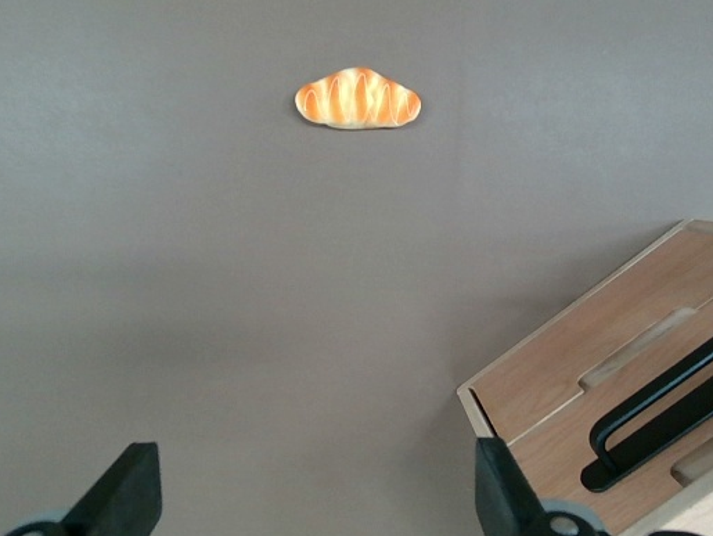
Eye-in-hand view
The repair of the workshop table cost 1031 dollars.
From where this photo was taken, how far away is the point at column 269, row 197?
About 23.9 inches.
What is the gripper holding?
The gripper isn't holding anything.
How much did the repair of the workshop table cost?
1031 dollars
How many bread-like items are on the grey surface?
One
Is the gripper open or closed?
Open
